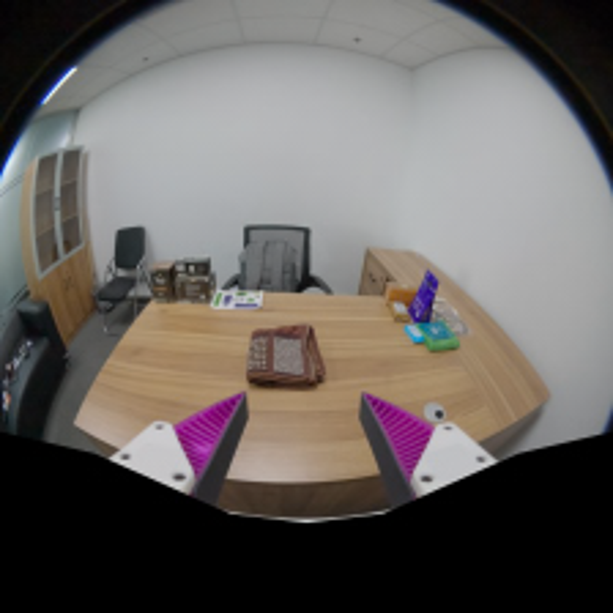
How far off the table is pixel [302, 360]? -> 1.4 inches.
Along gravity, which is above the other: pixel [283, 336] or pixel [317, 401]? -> Pixel [283, 336].
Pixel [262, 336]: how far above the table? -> 1.8 inches.
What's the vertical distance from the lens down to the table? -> 18.2 inches.
